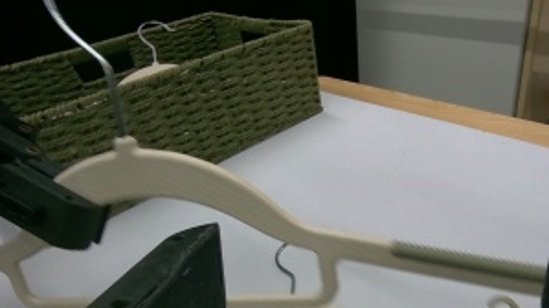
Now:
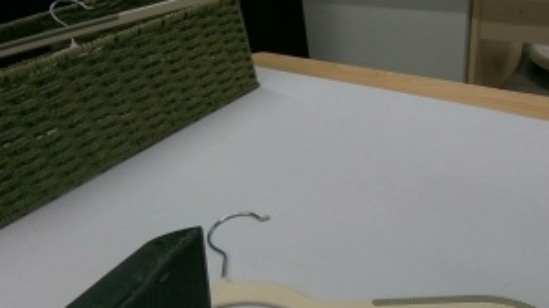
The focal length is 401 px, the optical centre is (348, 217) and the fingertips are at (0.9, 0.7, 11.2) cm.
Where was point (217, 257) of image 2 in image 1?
[286, 278]
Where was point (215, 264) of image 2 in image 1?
[284, 285]
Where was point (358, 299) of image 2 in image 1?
out of view
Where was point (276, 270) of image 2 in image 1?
[343, 296]
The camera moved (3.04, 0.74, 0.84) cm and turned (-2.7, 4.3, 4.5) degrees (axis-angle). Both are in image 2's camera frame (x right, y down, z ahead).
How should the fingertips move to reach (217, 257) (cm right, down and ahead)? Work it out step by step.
In image 1: (286, 278)
Lens distortion: small
Without the rotation = (286, 278) rotated by (2.7, -4.3, -4.5) degrees = (260, 265)
Disparity in x = 260 − 217 = 43 px
Pixels from centre = 260 − 348 = -88 px
Depth = (focal length × move right − pixels from centre × move ahead) ÷ disparity = (401 × 3.04 − (-88) × 0.84) ÷ 43 = (1219.04 − (-73.92)) ÷ 43 = 1292.96 ÷ 43 = 30.1 cm
Right of the camera = (x − centre x) × depth ÷ focal length = (217 − 348) × 30.1 ÷ 401 = -9.8 cm
Down from the camera = (y − centre y) × depth ÷ focal length = (257 − 217) × 30.1 ÷ 401 = 3.0 cm
From the fingertips = (right, down, depth) − fingertips = (-9.8, 3.0, 30.1) − (0.9, 0.7, 11.2) = (-10.7, 2.3, 18.9) cm
Is that point where the fingertips would close? no
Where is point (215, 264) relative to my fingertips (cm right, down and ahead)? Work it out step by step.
In image 1: (284, 285)
Lens distortion: small
Without the rotation = (284, 285) rotated by (2.7, -4.3, -4.5) degrees = (258, 273)
Disparity in x = 258 − 215 = 43 px
Pixels from centre = 258 − 348 = -90 px
Depth = (focal length × move right − pixels from centre × move ahead) ÷ disparity = (401 × 3.04 − (-90) × 0.84) ÷ 43 = (1219.04 − (-75.6)) ÷ 43 = 1294.64 ÷ 43 = 30.1 cm
Right of the camera = (x − centre x) × depth ÷ focal length = (215 − 348) × 30.1 ÷ 401 = -10.0 cm
Down from the camera = (y − centre y) × depth ÷ focal length = (264 − 217) × 30.1 ÷ 401 = 3.5 cm
From the fingertips = (right, down, depth) − fingertips = (-10.0, 3.5, 30.1) − (0.9, 0.7, 11.2) = (-10.9, 2.8, 18.9) cm
Is that point where the fingertips would close? no
